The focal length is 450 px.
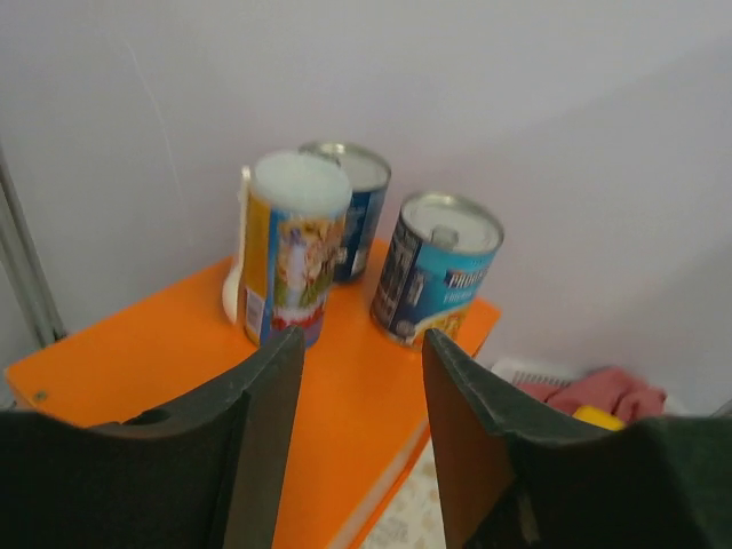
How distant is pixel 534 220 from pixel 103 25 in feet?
1.725

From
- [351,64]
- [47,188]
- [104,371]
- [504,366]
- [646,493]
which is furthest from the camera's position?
[504,366]

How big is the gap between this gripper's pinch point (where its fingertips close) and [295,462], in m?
0.181

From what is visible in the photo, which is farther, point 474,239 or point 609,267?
point 609,267

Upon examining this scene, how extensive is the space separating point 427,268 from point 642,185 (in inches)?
14.70

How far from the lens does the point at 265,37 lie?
440 millimetres

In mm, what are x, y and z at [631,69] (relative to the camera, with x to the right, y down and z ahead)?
(274, -221, 458)

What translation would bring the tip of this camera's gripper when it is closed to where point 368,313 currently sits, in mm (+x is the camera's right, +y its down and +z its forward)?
(4, 12, 266)

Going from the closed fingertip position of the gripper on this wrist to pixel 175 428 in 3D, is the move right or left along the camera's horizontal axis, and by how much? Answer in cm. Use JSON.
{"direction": "left", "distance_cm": 2.5}

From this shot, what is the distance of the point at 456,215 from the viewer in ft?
1.195

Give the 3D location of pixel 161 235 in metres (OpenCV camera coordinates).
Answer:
(-0.278, -0.062, 0.594)

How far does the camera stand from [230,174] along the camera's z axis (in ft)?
1.757

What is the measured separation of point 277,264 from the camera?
0.298m

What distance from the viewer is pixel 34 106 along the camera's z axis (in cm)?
48.6

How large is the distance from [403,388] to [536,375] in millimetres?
479

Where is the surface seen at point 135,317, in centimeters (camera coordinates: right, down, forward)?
(-18.7, 2.9, 35.4)

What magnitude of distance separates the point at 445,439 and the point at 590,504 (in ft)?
0.193

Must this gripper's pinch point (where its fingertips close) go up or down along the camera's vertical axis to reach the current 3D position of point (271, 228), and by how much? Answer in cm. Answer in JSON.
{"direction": "up", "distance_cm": 5.2}

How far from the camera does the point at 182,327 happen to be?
35.7cm

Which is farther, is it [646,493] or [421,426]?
[421,426]

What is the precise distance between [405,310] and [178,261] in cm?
39.6

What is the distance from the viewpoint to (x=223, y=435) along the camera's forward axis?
0.233ft

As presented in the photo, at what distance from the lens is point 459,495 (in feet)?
0.270

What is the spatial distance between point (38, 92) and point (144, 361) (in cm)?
35.9

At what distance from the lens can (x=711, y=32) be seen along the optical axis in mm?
438

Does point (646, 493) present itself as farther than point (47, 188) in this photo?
No

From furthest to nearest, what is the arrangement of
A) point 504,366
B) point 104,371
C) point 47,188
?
point 504,366 > point 47,188 > point 104,371
